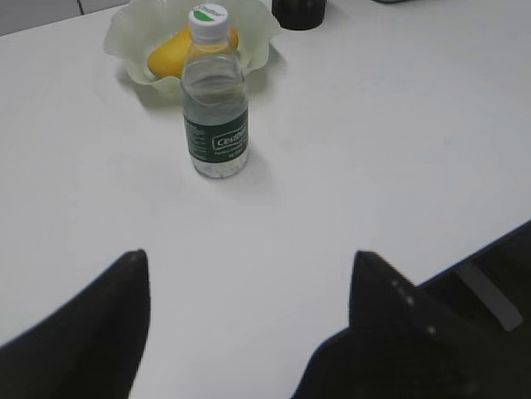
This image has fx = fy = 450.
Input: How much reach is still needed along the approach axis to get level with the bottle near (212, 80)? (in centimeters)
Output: approximately 27.3 cm
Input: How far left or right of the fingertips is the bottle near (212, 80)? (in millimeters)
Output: left: 25 mm
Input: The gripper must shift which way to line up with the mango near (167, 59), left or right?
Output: left
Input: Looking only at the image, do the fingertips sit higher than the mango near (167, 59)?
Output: no
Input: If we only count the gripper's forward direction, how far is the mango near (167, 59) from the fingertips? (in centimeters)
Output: approximately 43.5 cm
